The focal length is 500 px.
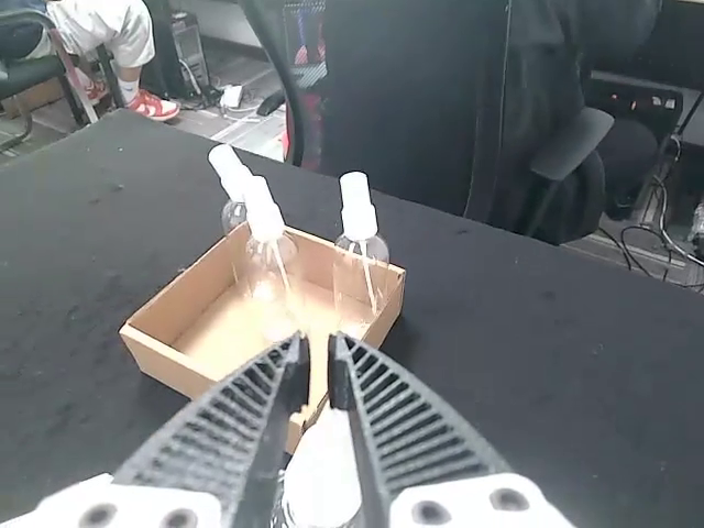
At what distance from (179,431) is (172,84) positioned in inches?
86.59

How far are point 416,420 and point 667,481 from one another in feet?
0.986

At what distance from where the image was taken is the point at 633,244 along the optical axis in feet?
4.300

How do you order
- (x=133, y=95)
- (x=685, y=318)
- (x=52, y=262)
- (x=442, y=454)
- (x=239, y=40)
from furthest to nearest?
(x=239, y=40)
(x=133, y=95)
(x=52, y=262)
(x=685, y=318)
(x=442, y=454)

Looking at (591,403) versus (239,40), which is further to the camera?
(239,40)

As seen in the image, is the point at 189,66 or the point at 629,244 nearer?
the point at 629,244

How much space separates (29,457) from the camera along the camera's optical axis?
0.327m

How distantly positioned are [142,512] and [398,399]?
0.049 metres

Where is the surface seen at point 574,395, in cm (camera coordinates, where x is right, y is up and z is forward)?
(15.8, -9.5, 34.5)

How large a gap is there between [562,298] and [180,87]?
201.8cm

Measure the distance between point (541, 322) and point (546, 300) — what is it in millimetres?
23

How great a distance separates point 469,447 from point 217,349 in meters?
0.318

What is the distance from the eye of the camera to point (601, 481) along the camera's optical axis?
30.7cm

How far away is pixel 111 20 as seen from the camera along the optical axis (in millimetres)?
1580

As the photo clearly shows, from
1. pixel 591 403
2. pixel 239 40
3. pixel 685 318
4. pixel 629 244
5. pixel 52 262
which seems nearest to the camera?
pixel 591 403

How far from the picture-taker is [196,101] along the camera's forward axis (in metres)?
2.044

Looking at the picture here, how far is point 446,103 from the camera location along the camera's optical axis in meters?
0.594

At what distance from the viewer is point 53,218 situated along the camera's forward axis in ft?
1.616

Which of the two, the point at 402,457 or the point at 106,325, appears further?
the point at 106,325

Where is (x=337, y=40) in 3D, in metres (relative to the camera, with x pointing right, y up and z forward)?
(-0.010, 0.268, 0.613)

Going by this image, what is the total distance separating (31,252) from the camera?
18.13 inches

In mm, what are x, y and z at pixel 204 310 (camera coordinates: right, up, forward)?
(-114, -42, 403)

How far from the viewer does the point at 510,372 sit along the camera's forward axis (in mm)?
359
